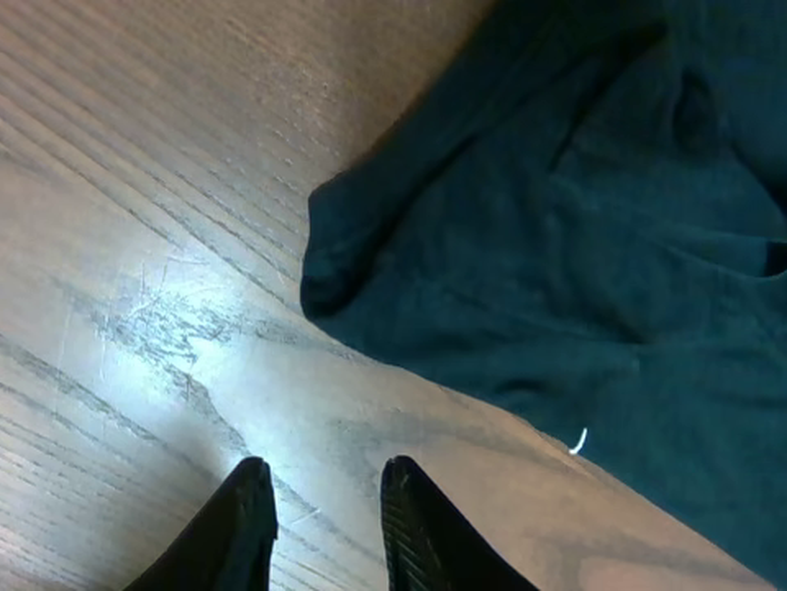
**How far is the fabric located at 577,251 from the end of the gripper fingers? [centimeters] Return JSON.**
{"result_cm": 15.4}

